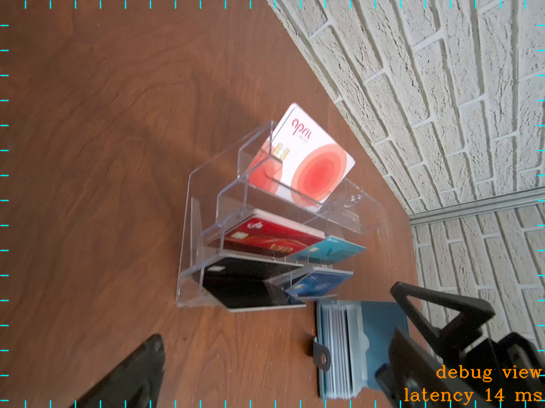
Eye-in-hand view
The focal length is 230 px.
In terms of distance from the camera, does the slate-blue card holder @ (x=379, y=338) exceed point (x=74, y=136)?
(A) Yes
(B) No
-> A
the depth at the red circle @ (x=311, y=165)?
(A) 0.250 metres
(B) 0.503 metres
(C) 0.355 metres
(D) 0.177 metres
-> D
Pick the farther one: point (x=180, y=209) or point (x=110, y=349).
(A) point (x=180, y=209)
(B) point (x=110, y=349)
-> A
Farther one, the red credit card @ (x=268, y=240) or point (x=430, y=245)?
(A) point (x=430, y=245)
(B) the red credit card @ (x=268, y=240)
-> A
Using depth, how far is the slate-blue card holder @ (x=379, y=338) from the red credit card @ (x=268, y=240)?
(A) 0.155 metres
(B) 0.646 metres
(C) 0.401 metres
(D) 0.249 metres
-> D
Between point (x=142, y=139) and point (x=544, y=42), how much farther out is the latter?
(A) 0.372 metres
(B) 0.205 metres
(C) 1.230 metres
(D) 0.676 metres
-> B
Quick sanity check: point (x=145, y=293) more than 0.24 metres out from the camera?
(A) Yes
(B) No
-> B
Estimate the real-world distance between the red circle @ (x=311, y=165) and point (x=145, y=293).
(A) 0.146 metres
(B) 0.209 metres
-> A
